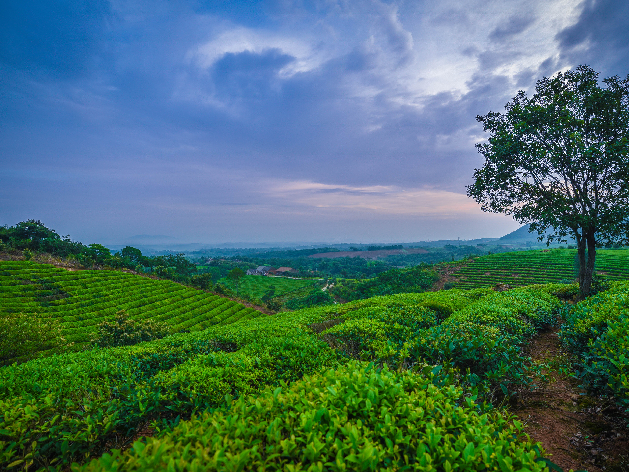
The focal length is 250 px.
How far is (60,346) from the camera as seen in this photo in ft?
53.8

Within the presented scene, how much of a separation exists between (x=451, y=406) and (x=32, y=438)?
15.8 ft

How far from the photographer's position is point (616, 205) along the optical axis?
878 centimetres

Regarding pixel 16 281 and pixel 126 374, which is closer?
pixel 126 374

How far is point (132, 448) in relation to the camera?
207 cm

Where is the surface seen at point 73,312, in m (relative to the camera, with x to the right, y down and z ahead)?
(-28.24, 9.26, 31.10)

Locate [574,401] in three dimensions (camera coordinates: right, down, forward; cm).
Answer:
(430, 276, 385)

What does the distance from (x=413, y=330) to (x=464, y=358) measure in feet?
6.57

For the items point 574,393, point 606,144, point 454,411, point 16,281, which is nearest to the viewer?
point 454,411

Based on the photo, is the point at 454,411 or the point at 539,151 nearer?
the point at 454,411

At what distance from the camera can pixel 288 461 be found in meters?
1.98

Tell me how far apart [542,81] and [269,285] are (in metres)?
73.2

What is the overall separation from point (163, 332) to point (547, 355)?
28142mm

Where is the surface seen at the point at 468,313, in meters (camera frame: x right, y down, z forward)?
(4.42, 2.25, 6.85)

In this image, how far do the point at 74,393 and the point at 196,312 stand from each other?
3656 centimetres

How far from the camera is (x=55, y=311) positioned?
1197 inches

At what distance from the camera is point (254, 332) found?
23.7 feet

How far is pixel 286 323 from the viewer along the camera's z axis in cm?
868

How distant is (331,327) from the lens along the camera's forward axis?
6.75 meters

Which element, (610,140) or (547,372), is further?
(610,140)

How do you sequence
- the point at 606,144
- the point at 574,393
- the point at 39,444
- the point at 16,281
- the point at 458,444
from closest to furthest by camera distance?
the point at 458,444 < the point at 39,444 < the point at 574,393 < the point at 606,144 < the point at 16,281

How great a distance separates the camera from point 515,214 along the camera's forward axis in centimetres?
1104

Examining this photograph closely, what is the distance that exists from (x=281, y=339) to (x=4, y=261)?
2050 inches
